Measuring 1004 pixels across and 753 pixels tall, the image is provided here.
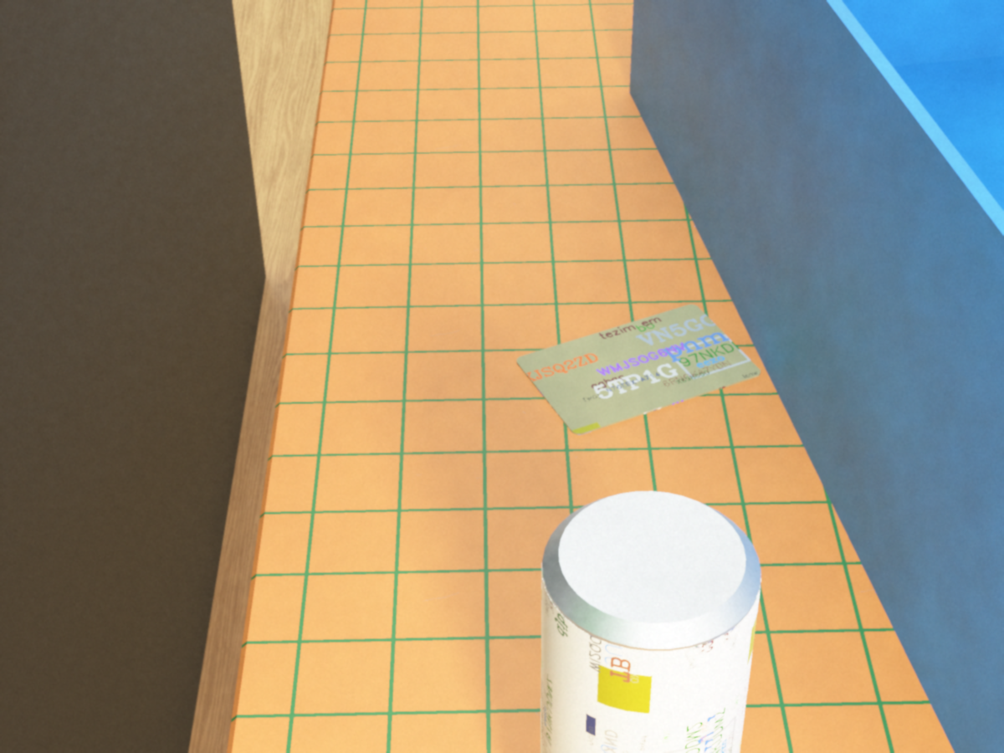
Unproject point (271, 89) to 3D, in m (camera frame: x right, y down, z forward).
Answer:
(-0.297, -0.369, 2.112)

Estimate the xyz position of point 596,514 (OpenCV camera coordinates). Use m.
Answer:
(0.023, 0.034, 0.407)

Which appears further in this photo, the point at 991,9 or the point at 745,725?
the point at 991,9

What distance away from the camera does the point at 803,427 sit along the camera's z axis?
24.65 inches

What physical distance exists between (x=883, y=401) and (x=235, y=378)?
1.086 metres

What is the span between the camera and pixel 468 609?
1.851 feet

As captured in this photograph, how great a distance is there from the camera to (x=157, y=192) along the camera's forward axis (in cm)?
120.4

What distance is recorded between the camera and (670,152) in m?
0.776

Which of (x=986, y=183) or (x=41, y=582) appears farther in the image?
(x=41, y=582)

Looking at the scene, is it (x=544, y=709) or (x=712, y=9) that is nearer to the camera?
(x=544, y=709)

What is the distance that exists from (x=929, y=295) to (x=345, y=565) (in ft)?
0.735

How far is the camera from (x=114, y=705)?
3.399 ft

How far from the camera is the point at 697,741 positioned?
15.83 inches

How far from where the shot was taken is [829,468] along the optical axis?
60.2 cm

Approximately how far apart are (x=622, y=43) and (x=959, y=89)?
17.9 centimetres

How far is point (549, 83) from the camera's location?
33.64 inches

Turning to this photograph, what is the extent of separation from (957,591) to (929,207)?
116 mm

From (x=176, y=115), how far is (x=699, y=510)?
95.6 cm

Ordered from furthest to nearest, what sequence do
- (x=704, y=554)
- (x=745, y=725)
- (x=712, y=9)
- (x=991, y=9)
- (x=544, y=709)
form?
(x=991, y=9), (x=712, y=9), (x=745, y=725), (x=544, y=709), (x=704, y=554)

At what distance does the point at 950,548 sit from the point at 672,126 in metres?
0.323

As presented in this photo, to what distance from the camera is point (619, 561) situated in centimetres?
39.4

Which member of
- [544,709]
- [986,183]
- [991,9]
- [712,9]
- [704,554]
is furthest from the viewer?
[991,9]

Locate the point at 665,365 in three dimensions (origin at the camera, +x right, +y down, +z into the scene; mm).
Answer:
(67, -5, 667)
